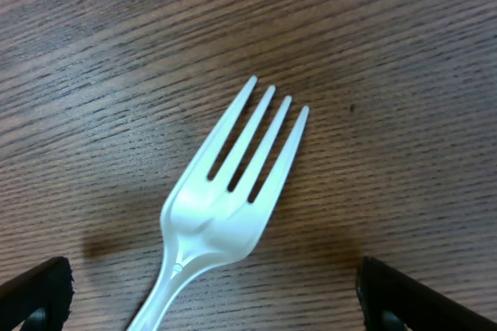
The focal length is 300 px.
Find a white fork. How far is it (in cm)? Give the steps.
Position in the image: (212, 223)
Endpoints: (172, 191), (257, 241)
Span in pixels = sqrt((257 - 172)^2 + (241 - 191)^2) = 99 px
Real span ≈ 3.2 cm
Distance from the camera = focal length * real span / span in pixels = 300 * 3.2 / 99 = 9.7 cm
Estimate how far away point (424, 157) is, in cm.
8.9
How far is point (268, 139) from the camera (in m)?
0.091
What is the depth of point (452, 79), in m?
0.084
